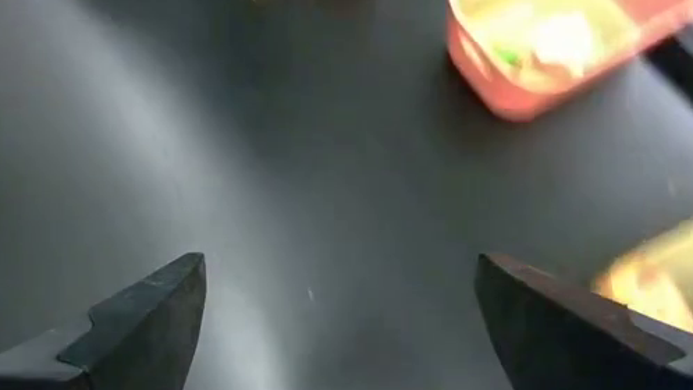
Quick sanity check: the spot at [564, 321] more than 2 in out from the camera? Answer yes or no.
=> yes
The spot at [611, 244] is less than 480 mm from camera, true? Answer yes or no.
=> yes
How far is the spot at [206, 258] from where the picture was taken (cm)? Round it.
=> I'd say 31 cm.
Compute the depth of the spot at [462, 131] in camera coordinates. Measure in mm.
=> It's 343 mm away.
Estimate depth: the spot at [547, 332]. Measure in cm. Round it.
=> The camera is 8 cm from the spot at [547, 332].
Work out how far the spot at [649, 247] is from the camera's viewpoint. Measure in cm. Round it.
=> Depth: 31 cm.
